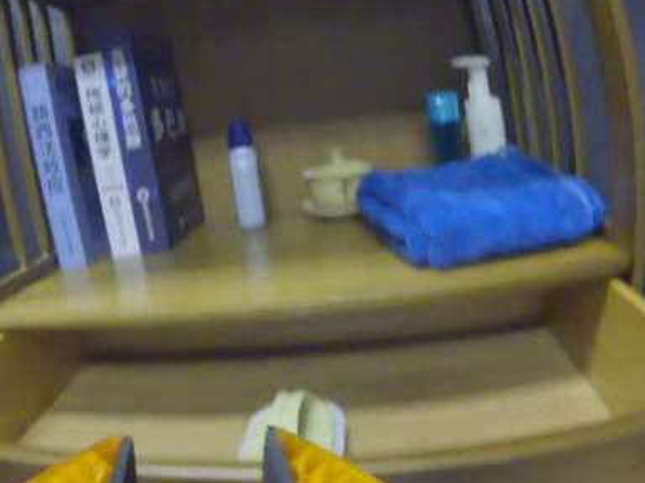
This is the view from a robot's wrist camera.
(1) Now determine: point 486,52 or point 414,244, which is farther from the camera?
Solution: point 486,52
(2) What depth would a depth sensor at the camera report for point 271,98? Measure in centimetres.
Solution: 68.0 cm
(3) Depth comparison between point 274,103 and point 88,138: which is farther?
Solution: point 274,103
